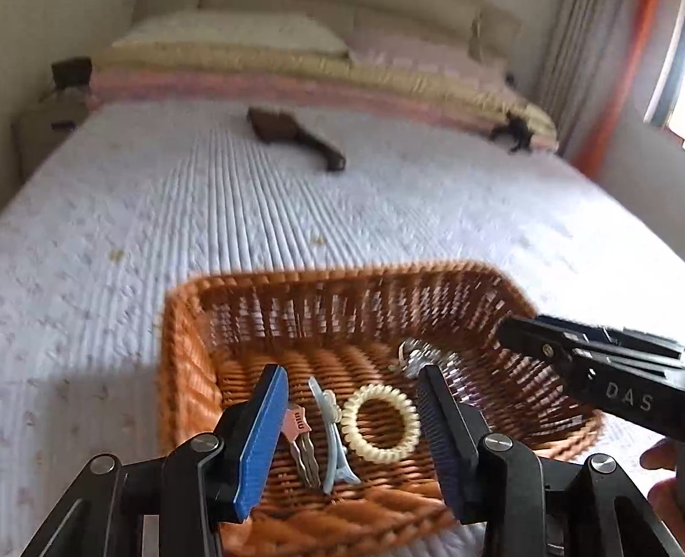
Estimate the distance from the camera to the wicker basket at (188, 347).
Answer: 0.203m
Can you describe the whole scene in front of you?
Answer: I'm looking across a bed with a pale quilted cover, with pillows at the far end and a curtain on the right. A woven basket holding a few small hair accessories sits close to my gripper, and a brown brush-like object lies further back on the bed. Another black device marked 'DAS' reaches in from the right, with someone's fingers just visible.
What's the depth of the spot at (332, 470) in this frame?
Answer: 0.190m
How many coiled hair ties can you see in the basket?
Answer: One
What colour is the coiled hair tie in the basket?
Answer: Cream or pale yellow
